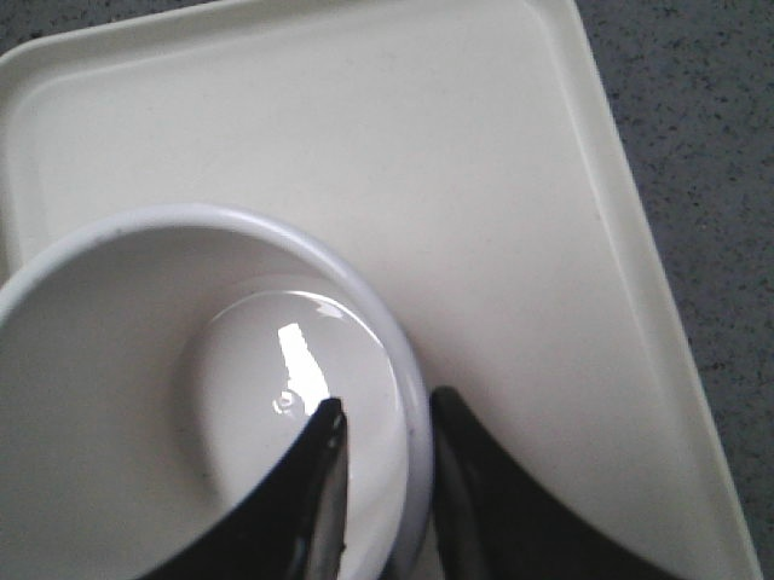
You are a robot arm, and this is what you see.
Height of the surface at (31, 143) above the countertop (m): 0.000
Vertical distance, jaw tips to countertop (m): 0.088
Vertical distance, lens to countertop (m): 0.209
